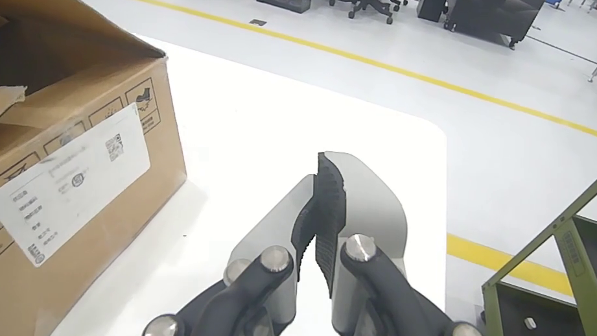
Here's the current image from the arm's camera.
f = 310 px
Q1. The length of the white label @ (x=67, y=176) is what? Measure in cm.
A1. 12.9 cm

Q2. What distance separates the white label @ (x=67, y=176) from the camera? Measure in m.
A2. 0.231 m

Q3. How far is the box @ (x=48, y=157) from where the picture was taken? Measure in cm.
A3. 21.2 cm

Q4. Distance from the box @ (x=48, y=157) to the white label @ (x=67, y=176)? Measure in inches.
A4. 0.9 in

